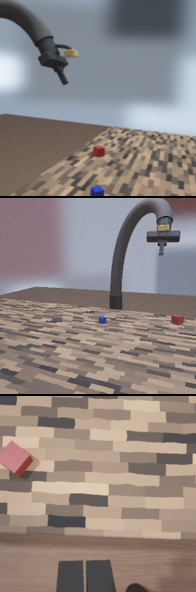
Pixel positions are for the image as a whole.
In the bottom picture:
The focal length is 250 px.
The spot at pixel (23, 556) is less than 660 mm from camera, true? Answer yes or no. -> no
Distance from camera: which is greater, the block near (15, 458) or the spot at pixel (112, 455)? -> spot at pixel (112, 455)
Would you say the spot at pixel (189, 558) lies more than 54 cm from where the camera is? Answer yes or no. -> yes
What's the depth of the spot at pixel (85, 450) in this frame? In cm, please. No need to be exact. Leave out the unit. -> 38
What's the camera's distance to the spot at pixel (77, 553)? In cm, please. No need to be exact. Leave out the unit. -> 116
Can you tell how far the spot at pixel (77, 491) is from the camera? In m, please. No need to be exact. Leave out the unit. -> 0.37
